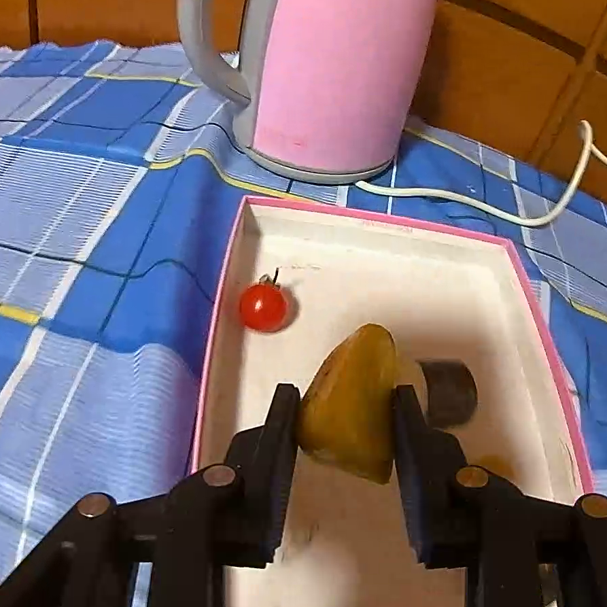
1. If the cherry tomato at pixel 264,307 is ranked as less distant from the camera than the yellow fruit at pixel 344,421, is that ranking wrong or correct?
wrong
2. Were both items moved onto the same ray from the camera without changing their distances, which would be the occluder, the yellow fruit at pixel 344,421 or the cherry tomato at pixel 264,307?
the yellow fruit
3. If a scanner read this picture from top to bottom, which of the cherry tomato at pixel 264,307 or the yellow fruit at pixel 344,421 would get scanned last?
the yellow fruit
